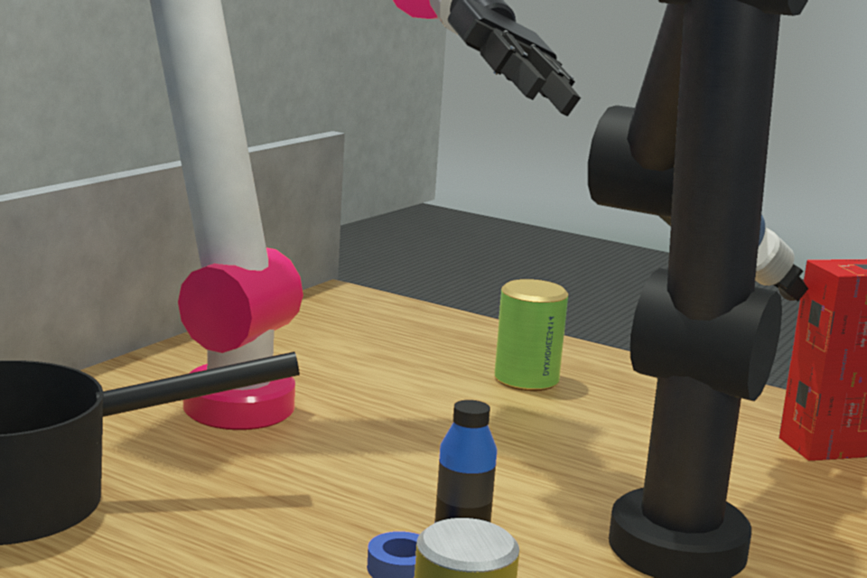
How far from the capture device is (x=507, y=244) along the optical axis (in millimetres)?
5692

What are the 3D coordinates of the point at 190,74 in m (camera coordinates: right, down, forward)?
(-0.230, -0.202, 1.198)

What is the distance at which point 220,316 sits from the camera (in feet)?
4.03

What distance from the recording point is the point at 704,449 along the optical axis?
3.316 feet

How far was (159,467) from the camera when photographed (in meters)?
1.16

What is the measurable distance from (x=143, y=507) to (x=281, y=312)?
0.852 feet

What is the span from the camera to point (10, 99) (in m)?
4.12

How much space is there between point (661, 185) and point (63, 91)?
359.6cm

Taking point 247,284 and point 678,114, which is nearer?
point 678,114

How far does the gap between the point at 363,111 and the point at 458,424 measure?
484.8 cm

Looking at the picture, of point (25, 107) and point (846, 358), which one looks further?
point (25, 107)

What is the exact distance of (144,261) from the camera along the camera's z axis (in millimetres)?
1435

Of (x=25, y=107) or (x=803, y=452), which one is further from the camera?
(x=25, y=107)

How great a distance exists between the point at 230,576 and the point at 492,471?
225 mm

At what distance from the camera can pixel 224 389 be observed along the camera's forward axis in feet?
3.60

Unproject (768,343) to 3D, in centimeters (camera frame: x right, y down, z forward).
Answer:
(26.4, 4.3, 100.2)

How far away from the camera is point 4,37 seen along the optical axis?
13.298 feet
